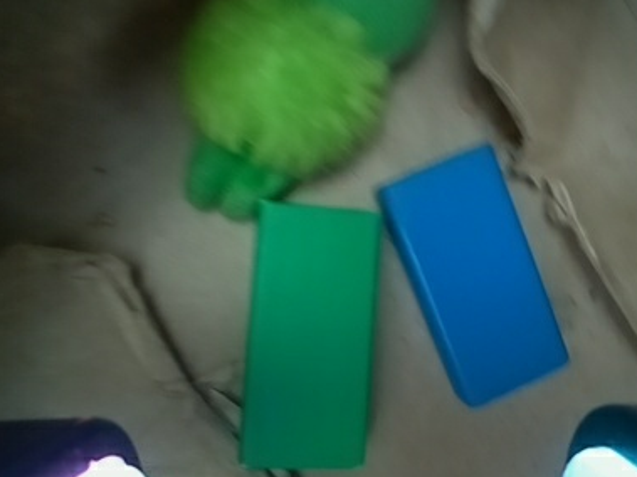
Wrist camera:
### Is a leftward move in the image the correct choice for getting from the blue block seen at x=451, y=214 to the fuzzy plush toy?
yes

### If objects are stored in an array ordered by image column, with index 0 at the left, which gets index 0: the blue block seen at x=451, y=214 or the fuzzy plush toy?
the fuzzy plush toy

